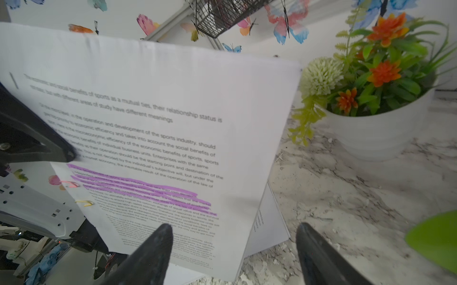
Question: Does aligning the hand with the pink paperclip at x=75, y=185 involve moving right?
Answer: no

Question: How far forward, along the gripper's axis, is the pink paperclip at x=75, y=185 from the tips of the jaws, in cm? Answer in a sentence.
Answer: Counting only the direction the gripper points, the pink paperclip at x=75, y=185 is ahead of the jaw tips by 6.3 centimeters.

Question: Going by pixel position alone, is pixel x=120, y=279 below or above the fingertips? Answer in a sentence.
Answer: Pixel x=120, y=279 appears below the fingertips in the image.

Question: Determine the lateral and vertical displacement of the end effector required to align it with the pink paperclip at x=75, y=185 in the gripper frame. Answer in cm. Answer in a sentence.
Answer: The alignment correction needed for the pink paperclip at x=75, y=185 in gripper coordinates is 15.9 centimeters left and 2.2 centimeters down.

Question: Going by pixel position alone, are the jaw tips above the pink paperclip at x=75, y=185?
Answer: No.

